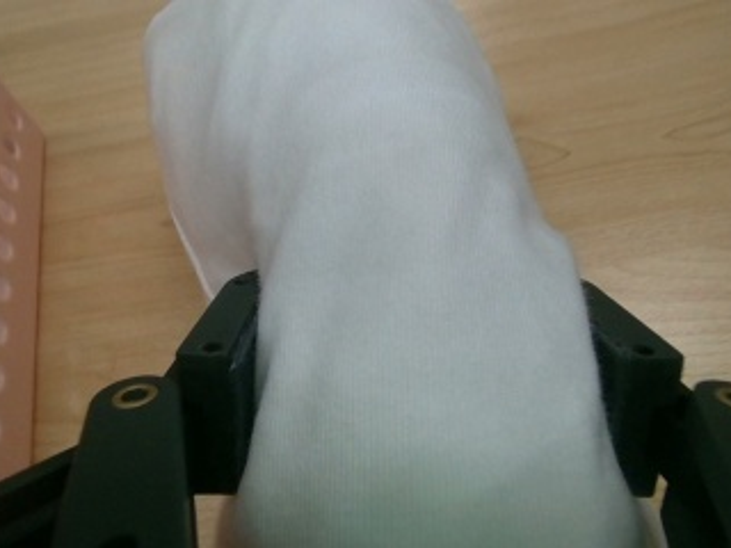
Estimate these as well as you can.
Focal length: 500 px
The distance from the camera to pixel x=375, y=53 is 0.083 m.
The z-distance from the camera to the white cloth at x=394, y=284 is 0.060 m.
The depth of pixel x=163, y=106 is 0.128 m.
